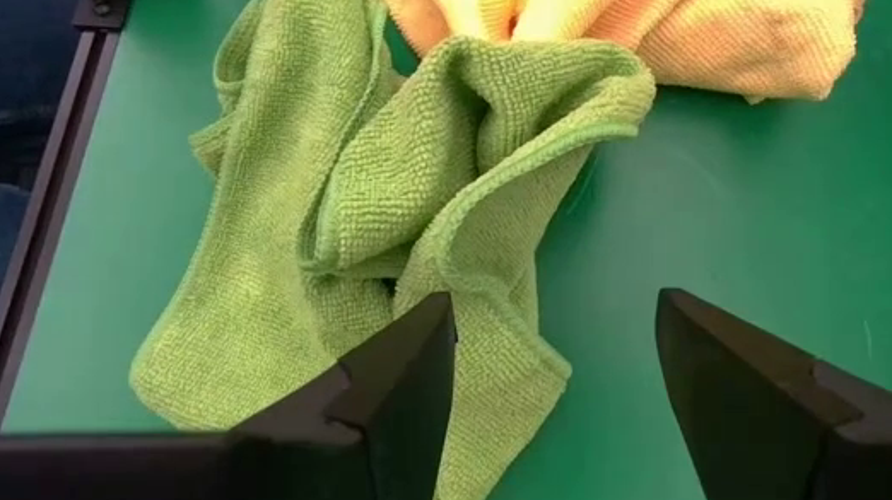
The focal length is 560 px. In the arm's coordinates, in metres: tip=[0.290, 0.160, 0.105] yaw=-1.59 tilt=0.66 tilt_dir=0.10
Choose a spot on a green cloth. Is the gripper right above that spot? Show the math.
Green cloth: pixel (393, 178)
Where the gripper would land: (553, 354)
Offset right in the picture ≈ -0.044 m
Offset up in the picture ≈ 0.046 m
Picture right, in the arm's axes = (cos(yaw), sin(yaw)) = (cos(-1.59), sin(-1.59)) = (-0.019, -1.000)
Picture up, in the arm's axes = (-sin(yaw), cos(yaw)) = (1.000, -0.019)
Move = offset right × picture right + offset up × picture up = -0.044 × (-0.019, -1.000) + 0.046 × (1.000, -0.019) = (0.047, 0.043) m
Target = tip + move = (0.290, 0.160) + (0.047, 0.043) = (0.337, 0.203) m
Distance to move = √(0.047² + 0.043²) = 0.064 m
Lined up (within 0.02 m)? 0.064 ≥ 0.02, so no
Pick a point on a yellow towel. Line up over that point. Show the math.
Yellow towel: pixel (728, 0)
Where the gripper would land: (553, 354)
Offset right in the picture ≈ 0.065 m
Offset up in the picture ≈ 0.120 m
Picture right, in the arm's axes = (cos(yaw), sin(yaw)) = (cos(-1.59), sin(-1.59)) = (-0.019, -1.000)
Picture up, in the arm's axes = (-sin(yaw), cos(yaw)) = (1.000, -0.019)
Move = offset right × picture right + offset up × picture up = 0.065 × (-0.019, -1.000) + 0.120 × (1.000, -0.019) = (0.119, -0.067) m
Target = tip + move = (0.290, 0.160) + (0.119, -0.067) = (0.409, 0.093) m
Distance to move = √(0.119² + (-0.067)²) = 0.137 m
Already lined up (within 0.02 m)? 0.137 ≥ 0.02, so no
